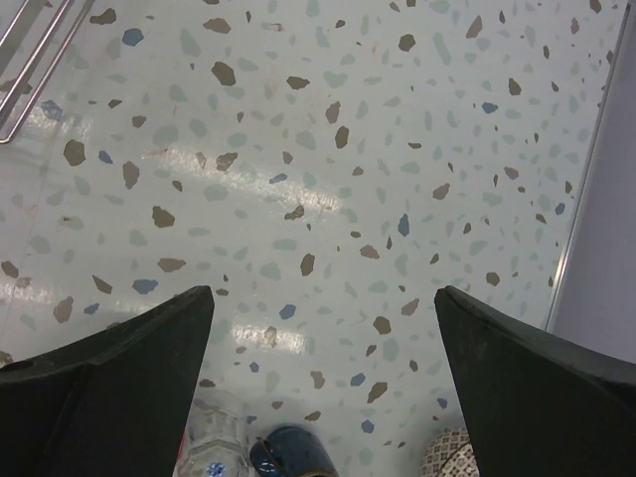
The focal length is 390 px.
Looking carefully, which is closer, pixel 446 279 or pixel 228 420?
pixel 228 420

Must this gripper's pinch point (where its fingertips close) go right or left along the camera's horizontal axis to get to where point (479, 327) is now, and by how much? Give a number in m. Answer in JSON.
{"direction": "right", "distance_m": 0.044}

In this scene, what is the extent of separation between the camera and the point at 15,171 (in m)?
0.280

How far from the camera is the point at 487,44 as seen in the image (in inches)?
15.55

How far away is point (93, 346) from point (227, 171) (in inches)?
10.08

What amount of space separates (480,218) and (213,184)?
0.270 metres

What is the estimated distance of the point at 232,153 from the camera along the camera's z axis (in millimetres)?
327

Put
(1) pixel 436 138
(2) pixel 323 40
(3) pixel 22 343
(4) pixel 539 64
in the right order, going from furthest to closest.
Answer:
(4) pixel 539 64 → (1) pixel 436 138 → (2) pixel 323 40 → (3) pixel 22 343

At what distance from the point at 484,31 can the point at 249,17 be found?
0.776 ft

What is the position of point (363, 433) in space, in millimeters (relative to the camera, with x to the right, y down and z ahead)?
(37, 188, 386)

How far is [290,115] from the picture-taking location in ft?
1.112

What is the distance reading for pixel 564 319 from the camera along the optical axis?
1.576ft

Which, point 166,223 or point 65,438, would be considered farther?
point 166,223

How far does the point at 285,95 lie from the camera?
1.103 ft

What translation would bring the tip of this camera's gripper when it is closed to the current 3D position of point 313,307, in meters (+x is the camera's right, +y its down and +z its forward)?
(-0.010, 0.040, 0.210)

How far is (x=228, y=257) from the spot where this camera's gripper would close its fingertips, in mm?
200

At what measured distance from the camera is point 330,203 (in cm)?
35.7

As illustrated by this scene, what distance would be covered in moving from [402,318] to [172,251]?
0.225m

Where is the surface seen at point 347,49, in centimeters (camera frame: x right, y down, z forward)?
(1.9, -17.6, 35.0)

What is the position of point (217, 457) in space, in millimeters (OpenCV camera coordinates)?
(-77, 150, 273)

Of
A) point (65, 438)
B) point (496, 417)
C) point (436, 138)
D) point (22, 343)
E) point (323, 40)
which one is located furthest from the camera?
point (436, 138)

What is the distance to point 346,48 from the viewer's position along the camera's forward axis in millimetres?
350

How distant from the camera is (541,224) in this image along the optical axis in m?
0.435

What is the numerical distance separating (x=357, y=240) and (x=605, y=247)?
314 mm

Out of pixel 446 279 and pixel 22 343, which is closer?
pixel 22 343

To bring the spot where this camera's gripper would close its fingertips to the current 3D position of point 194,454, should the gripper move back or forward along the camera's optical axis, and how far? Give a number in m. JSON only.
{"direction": "forward", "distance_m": 0.122}

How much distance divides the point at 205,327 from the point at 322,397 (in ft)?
0.847
